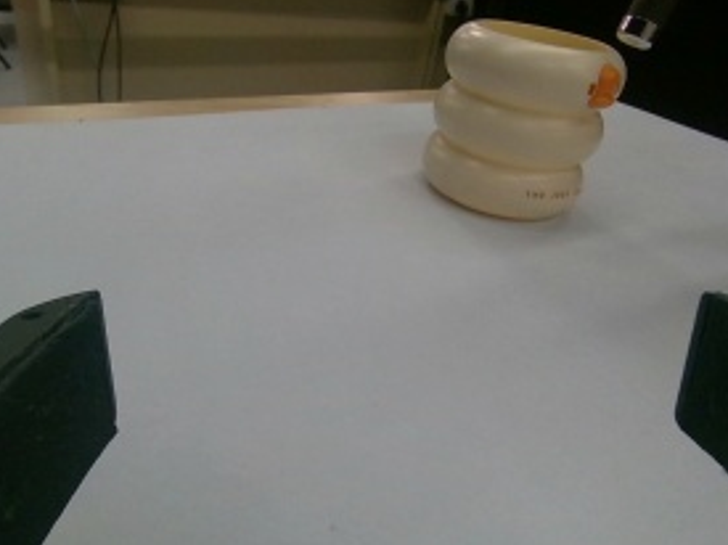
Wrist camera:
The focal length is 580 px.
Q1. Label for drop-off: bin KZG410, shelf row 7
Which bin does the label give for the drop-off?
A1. Bin KZG410

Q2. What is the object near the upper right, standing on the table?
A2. It is a cream-coloured, ringed container that looks like three stacked rings, with an orange mark near its top.

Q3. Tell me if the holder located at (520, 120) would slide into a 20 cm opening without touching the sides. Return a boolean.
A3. True

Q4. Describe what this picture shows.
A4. A cream container with three bulging rings stands on a white tabletop, seen between two dark gripper fingers.

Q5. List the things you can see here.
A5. Ringed cream container, white tabletop, two dark gripper fingers, part of a metal-tipped object, cables

